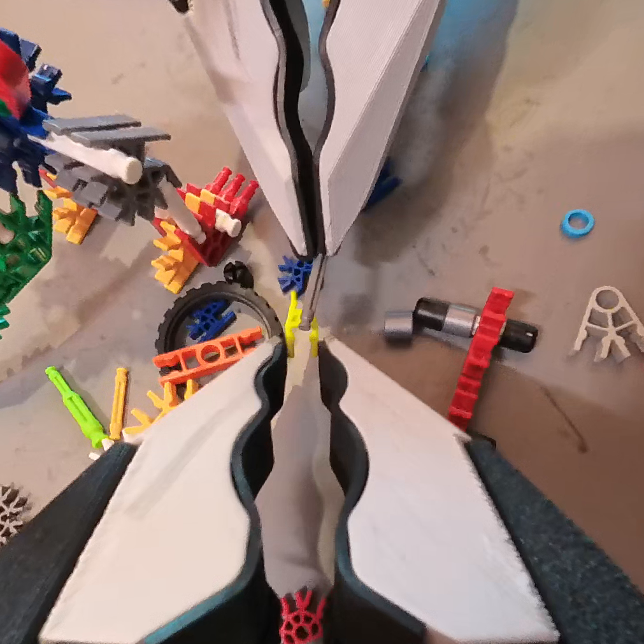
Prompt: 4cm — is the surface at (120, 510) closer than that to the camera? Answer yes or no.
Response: no

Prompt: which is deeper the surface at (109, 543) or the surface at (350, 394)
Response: the surface at (350, 394)

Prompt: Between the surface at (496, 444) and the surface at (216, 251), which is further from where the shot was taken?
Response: the surface at (216, 251)

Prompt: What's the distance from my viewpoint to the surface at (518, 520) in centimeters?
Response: ~7.6cm

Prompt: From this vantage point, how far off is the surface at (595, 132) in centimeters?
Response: ~19.5cm

